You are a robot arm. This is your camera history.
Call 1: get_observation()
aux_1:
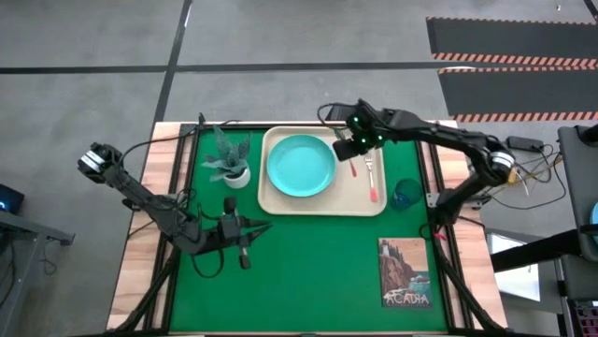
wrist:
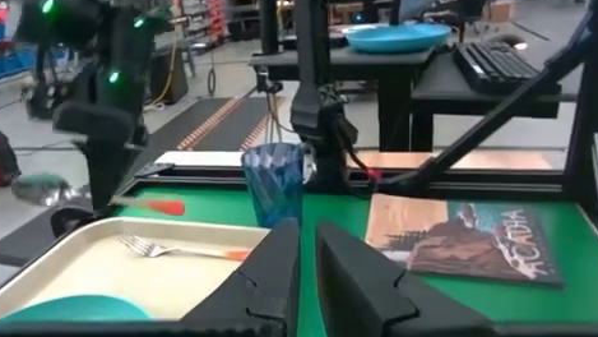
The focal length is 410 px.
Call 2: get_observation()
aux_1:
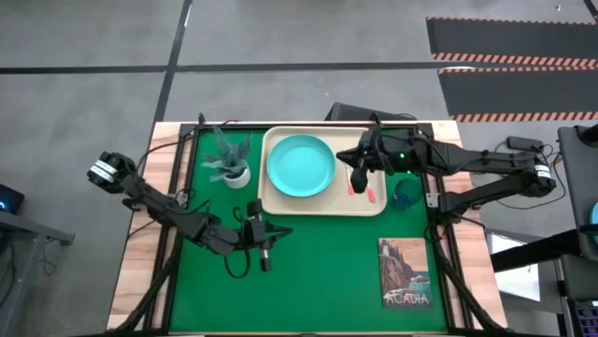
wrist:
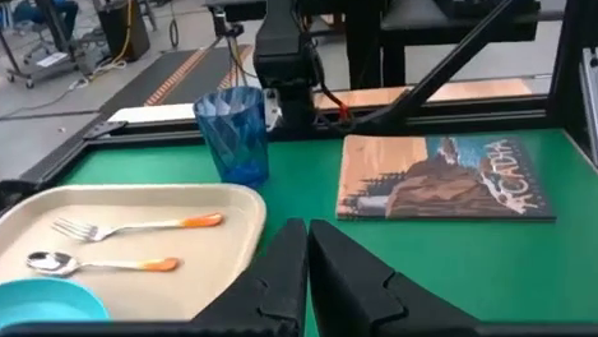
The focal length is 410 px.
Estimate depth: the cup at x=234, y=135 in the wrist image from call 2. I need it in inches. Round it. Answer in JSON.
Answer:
{"answer_in": 20}
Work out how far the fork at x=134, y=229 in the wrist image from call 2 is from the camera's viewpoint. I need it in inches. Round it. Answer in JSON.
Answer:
{"answer_in": 19}
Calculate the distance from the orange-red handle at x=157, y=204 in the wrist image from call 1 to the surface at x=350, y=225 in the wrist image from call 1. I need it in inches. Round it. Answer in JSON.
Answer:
{"answer_in": 13}
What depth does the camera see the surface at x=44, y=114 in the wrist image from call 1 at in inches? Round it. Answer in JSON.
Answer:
{"answer_in": 15}
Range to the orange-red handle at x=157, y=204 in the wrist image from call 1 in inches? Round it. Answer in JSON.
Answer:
{"answer_in": 28}
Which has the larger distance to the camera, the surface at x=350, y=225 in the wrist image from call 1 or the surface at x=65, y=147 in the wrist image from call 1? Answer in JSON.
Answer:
{"answer": "surface at x=65, y=147 in the wrist image from call 1"}
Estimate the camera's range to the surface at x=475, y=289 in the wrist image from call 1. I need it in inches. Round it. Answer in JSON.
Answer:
{"answer_in": 18}
